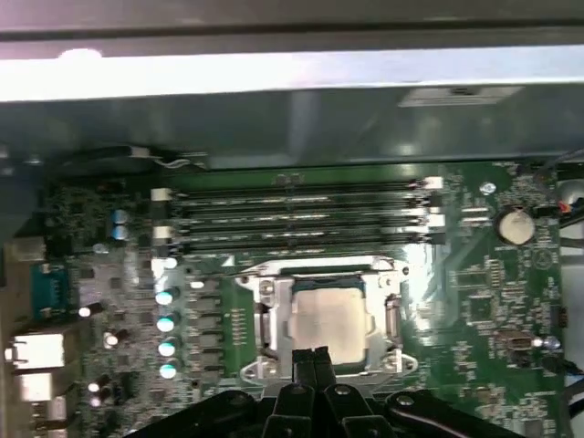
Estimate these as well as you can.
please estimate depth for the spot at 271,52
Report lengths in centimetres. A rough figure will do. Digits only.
6
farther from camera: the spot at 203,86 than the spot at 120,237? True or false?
false
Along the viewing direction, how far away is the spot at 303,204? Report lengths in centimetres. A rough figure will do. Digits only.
21
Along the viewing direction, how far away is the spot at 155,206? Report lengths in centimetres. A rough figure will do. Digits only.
19
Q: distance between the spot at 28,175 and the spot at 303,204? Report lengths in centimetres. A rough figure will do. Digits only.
13
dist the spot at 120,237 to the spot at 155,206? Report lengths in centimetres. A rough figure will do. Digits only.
3
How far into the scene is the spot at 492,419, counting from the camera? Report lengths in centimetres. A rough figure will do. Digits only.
22
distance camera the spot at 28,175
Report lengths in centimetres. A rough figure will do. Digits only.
16
